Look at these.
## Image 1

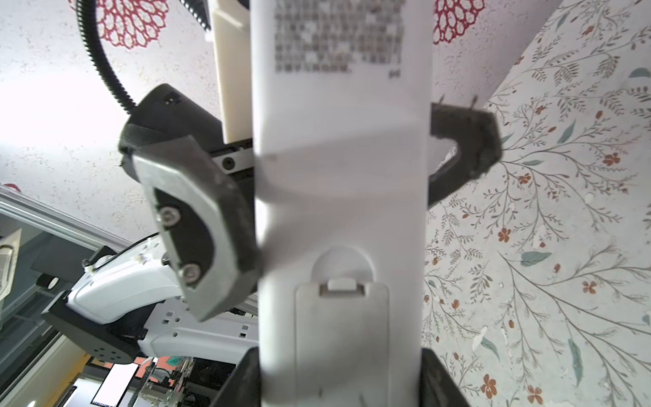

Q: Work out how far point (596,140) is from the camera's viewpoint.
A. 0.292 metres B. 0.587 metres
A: A
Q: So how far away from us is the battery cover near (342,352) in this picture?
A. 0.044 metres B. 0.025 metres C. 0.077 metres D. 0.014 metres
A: C
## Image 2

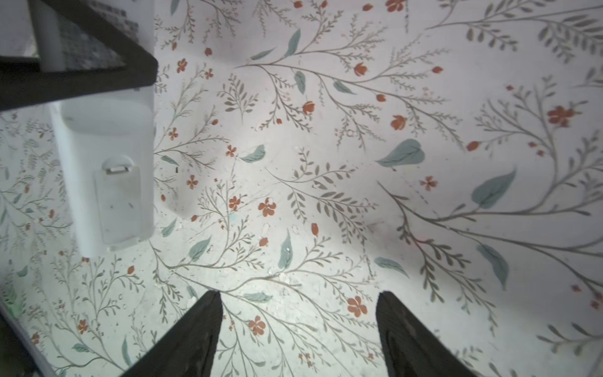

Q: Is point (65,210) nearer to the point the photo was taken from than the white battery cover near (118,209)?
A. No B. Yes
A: A
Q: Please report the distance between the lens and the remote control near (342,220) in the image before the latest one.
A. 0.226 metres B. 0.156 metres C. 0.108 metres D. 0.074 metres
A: D
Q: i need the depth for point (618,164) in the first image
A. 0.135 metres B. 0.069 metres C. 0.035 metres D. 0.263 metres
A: D
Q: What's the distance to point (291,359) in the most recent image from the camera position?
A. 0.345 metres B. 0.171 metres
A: B
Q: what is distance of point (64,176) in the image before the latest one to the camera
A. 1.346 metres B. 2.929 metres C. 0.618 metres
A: C
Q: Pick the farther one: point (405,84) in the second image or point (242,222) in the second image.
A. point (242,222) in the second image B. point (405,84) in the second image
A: A
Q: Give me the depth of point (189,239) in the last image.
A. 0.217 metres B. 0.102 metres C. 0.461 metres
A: A
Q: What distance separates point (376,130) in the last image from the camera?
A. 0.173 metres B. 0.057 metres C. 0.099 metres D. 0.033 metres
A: A
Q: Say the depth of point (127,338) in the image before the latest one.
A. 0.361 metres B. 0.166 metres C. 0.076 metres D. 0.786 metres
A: A
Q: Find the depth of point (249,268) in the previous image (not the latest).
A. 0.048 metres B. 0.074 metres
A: B
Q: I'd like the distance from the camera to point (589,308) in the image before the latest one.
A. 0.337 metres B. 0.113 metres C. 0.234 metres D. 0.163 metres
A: C
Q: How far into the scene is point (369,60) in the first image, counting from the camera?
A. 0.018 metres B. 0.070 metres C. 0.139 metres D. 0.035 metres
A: B
